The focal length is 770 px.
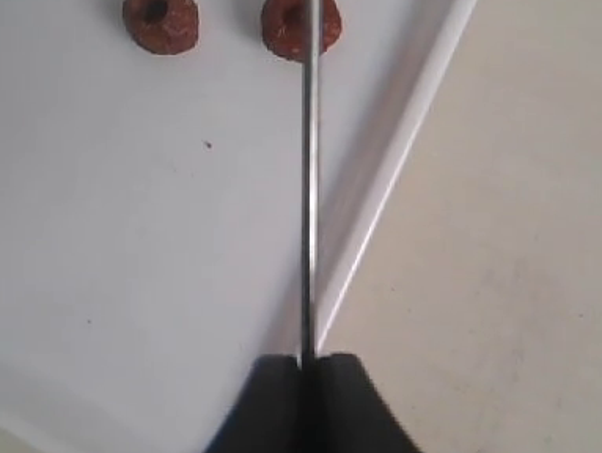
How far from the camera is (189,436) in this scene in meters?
0.266

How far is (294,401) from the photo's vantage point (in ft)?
0.330

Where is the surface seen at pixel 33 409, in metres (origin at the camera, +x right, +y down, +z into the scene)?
(-0.095, 0.065, 0.278)

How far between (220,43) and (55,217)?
0.085 metres

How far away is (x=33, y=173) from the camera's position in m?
0.278

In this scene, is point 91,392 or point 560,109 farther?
point 91,392

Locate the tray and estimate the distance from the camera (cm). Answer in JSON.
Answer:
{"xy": [115, 243], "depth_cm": 27.1}

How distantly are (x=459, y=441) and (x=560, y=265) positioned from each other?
63mm

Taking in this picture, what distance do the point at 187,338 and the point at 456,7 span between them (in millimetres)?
141

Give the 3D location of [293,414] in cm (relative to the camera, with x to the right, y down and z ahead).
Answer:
(-0.1, 2.3, 9.7)

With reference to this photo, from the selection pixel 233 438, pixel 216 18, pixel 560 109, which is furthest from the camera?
pixel 216 18

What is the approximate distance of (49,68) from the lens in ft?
0.906

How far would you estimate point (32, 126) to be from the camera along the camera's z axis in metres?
0.278

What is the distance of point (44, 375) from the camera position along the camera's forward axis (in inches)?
10.93

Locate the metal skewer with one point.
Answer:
(307, 167)

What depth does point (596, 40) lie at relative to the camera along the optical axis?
0.776ft

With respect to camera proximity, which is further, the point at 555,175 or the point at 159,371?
the point at 159,371

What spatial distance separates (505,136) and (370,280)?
0.206 ft

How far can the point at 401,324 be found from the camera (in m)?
0.250
